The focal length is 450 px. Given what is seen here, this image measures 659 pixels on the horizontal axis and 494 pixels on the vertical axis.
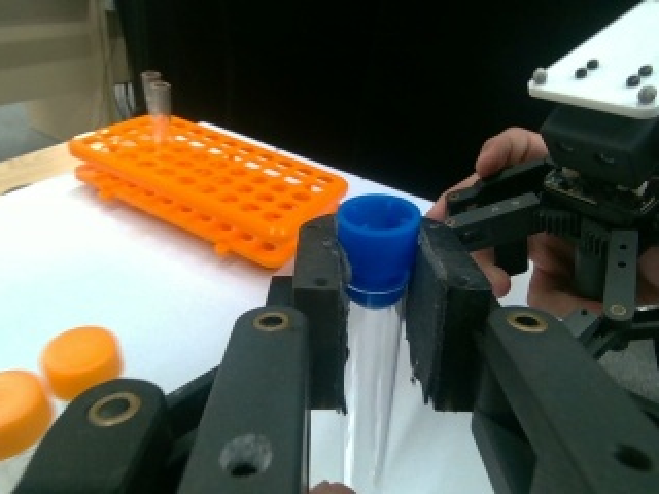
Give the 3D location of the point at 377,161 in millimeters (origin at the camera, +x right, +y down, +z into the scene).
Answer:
(121, -215, 1126)

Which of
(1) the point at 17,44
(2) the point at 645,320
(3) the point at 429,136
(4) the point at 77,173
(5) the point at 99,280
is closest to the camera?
(2) the point at 645,320

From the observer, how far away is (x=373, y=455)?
0.118m

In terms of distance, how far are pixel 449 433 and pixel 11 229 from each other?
0.378 meters

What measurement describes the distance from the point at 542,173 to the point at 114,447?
24.0cm

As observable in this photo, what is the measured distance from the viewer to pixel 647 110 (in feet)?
0.567

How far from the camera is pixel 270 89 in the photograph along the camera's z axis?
48.85 inches

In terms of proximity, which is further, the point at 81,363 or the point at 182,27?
the point at 182,27

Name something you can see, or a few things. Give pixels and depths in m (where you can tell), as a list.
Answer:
- blue-capped tube [373, 309]: 0.105 m
- blue cap [379, 241]: 0.094 m
- clear tube [159, 110]

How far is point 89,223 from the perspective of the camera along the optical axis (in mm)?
393

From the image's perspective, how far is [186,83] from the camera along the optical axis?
138.8cm

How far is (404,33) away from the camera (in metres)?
0.961

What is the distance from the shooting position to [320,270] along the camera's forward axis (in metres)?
0.086

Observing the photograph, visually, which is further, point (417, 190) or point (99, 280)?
point (417, 190)

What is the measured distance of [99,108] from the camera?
5.627ft

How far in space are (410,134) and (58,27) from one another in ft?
4.159

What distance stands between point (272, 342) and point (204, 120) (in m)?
1.475

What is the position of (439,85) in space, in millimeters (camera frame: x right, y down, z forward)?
(236, -347, 959)
